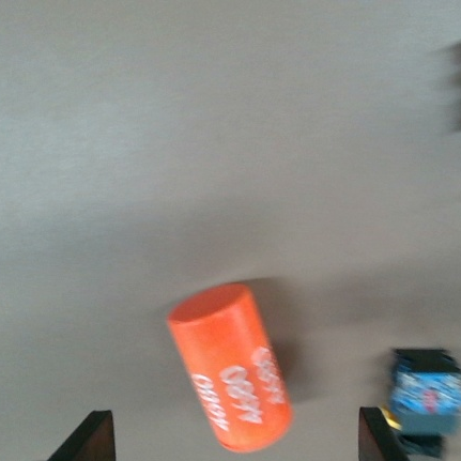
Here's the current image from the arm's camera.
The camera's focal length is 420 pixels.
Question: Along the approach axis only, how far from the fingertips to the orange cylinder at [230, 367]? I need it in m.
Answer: 0.047

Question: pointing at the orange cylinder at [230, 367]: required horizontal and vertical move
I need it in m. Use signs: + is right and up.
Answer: (-0.008, 0.004)

